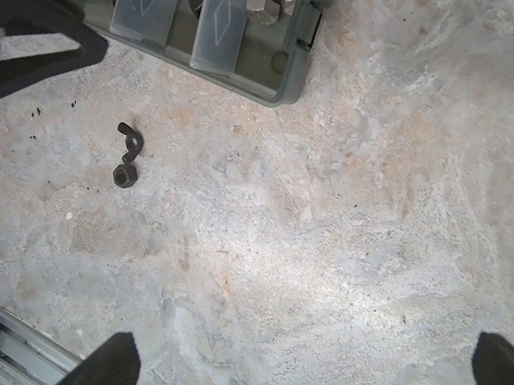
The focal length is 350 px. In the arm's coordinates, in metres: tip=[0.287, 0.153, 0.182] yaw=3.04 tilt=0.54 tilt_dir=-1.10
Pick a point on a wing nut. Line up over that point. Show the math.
Wing nut: pixel (130, 142)
Going straight down, the gripper lands at: (371, 223)
Offset right in the picture ≈ -0.215 m
Offset up in the picture ≈ 0.057 m
Picture right, in the arm's axes = (cos(yaw), sin(yaw)) = (cos(3.04), sin(3.04)) = (-0.995, 0.101)
Picture up, in the arm's axes = (-sin(yaw), cos(yaw)) = (-0.101, -0.995)
Move = offset right × picture right + offset up × picture up = -0.215 × (-0.995, 0.101) + 0.057 × (-0.101, -0.995) = (0.208, -0.078) m
New position = tip + move = (0.287, 0.153) + (0.208, -0.078) = (0.495, 0.075) m
Distance to move = √(0.208² + (-0.078)²) = 0.222 m
Lined up before the move (within 0.02 m)? 0.222 ≥ 0.02, so no
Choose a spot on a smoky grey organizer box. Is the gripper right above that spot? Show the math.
Smoky grey organizer box: pixel (287, 91)
Going straight down, the gripper lands at: (371, 223)
Offset right in the picture ≈ -0.048 m
Offset up in the picture ≈ 0.087 m
Picture right, in the arm's axes = (cos(yaw), sin(yaw)) = (cos(3.04), sin(3.04)) = (-0.995, 0.101)
Picture up, in the arm's axes = (-sin(yaw), cos(yaw)) = (-0.101, -0.995)
Move = offset right × picture right + offset up × picture up = -0.048 × (-0.995, 0.101) + 0.087 × (-0.101, -0.995) = (0.039, -0.091) m
New position = tip + move = (0.287, 0.153) + (0.039, -0.091) = (0.326, 0.062) m
Distance to move = √(0.039² + (-0.091)²) = 0.099 m
Lined up (within 0.02 m)? 0.099 ≥ 0.02, so no
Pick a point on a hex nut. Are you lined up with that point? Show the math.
Hex nut: pixel (124, 176)
Going straight down, the gripper lands at: (371, 223)
Offset right in the picture ≈ -0.221 m
Offset up in the picture ≈ 0.029 m
Picture right, in the arm's axes = (cos(yaw), sin(yaw)) = (cos(3.04), sin(3.04)) = (-0.995, 0.101)
Picture up, in the arm's axes = (-sin(yaw), cos(yaw)) = (-0.101, -0.995)
Move = offset right × picture right + offset up × picture up = -0.221 × (-0.995, 0.101) + 0.029 × (-0.101, -0.995) = (0.217, -0.051) m
New position = tip + move = (0.287, 0.153) + (0.217, -0.051) = (0.504, 0.102) m
Distance to move = √(0.217² + (-0.051)²) = 0.223 m
Lined up (within 0.02 m)? 0.223 ≥ 0.02, so no
